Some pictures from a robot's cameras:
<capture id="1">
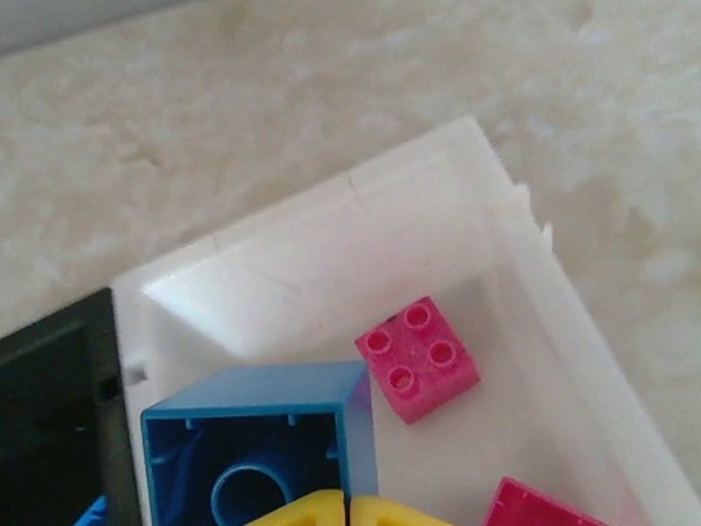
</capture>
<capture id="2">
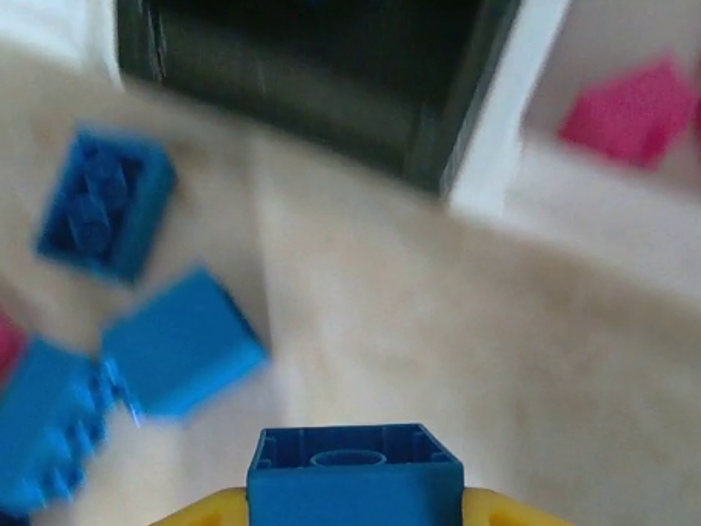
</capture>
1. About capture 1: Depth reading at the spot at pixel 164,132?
~0.330 m
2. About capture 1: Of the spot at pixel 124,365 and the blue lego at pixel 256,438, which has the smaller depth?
the blue lego at pixel 256,438
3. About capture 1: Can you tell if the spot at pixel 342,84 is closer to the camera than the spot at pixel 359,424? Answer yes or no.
no
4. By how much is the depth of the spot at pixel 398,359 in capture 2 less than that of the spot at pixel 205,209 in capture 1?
0.090 m
